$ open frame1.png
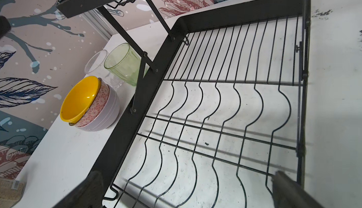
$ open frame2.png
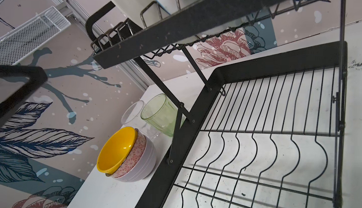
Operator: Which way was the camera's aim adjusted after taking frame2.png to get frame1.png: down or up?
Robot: down
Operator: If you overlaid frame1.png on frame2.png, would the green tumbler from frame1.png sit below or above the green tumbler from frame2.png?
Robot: above
